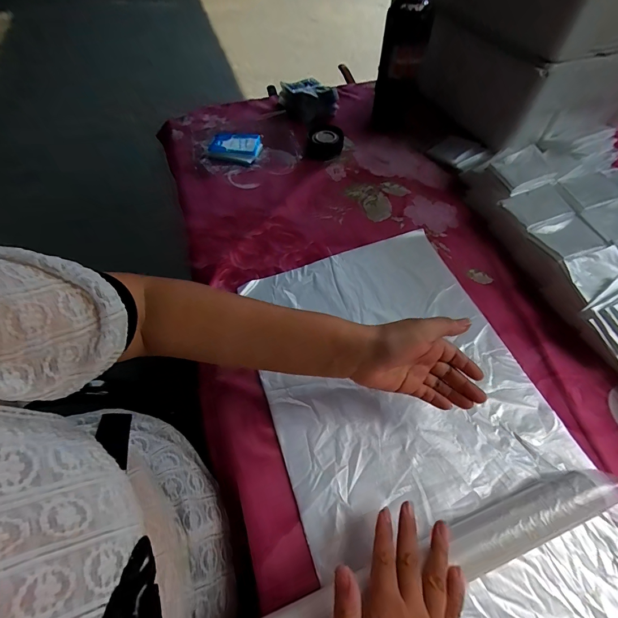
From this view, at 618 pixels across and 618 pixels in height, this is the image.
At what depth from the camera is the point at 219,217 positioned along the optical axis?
1.846ft

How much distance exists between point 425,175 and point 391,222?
0.448ft

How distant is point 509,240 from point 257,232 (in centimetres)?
37.0

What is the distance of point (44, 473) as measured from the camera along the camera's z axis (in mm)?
199

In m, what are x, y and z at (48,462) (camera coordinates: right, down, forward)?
(-0.155, 0.092, 0.203)

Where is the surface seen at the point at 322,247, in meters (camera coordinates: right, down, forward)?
(0.021, -0.095, 0.528)

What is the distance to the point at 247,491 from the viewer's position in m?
0.35

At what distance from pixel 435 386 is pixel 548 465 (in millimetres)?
150

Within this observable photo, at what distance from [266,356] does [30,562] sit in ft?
0.62

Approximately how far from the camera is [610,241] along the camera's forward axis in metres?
0.46

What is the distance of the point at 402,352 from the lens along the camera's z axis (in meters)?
0.29

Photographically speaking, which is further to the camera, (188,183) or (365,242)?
(188,183)

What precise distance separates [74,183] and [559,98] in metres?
1.16

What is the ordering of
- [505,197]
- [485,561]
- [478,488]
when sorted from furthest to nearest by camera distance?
[505,197]
[478,488]
[485,561]

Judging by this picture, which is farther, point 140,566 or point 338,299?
point 338,299

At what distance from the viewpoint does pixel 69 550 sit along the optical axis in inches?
7.65

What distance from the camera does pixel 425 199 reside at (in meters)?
0.57

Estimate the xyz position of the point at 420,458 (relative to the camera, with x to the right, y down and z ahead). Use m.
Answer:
(0.118, 0.158, 0.360)

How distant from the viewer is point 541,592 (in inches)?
11.84

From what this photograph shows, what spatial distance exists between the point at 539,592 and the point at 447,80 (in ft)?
2.39

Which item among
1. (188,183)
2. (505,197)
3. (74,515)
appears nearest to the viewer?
(74,515)

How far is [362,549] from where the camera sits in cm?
31.6

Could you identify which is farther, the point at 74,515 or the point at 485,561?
the point at 485,561
